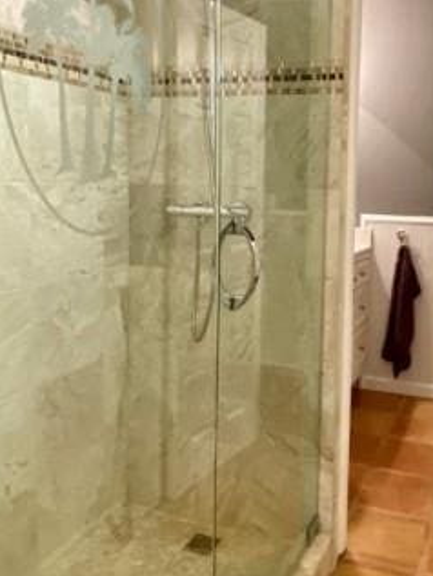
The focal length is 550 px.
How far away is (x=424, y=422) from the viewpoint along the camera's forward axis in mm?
3000

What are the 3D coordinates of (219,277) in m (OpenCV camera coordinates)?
(0.02, -0.05, 1.85)

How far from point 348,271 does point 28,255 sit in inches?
39.5

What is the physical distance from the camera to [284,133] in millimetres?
1851

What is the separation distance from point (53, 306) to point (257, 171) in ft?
2.51

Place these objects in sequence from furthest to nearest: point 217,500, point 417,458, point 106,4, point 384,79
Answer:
point 384,79 → point 417,458 → point 217,500 → point 106,4

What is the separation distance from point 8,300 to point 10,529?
0.65 meters

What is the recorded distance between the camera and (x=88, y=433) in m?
2.02

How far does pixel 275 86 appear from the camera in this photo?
71.6 inches

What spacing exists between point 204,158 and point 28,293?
653mm

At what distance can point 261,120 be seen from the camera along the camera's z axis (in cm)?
183

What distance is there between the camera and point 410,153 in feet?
10.6

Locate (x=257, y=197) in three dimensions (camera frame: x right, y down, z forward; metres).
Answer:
(0.15, -0.32, 1.87)

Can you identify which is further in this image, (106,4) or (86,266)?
(86,266)

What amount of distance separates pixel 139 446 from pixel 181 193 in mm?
913

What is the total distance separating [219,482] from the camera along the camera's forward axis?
1.90 meters

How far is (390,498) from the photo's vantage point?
236cm

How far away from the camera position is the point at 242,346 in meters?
1.98

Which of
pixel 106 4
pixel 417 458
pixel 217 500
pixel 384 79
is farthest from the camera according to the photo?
pixel 384 79

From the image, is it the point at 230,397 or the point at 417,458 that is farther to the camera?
the point at 417,458

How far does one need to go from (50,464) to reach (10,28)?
128cm

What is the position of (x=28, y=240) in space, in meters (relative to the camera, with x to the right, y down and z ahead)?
(-0.52, -0.15, 1.75)

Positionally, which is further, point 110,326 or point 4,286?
point 110,326
